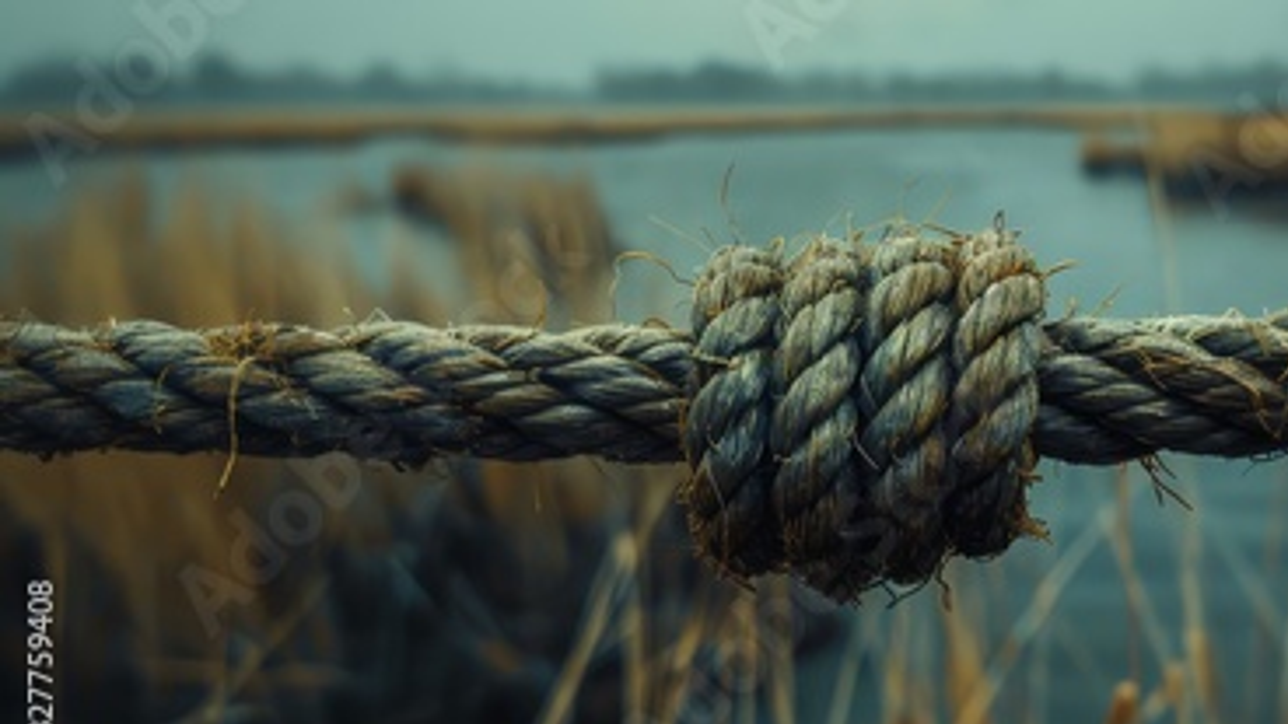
- Can you tell how far the knot in rope is from the camera?
- Roughly 0.523 m
- From this photo, how wide is the knot in rope?
- Roughly 0.082 m
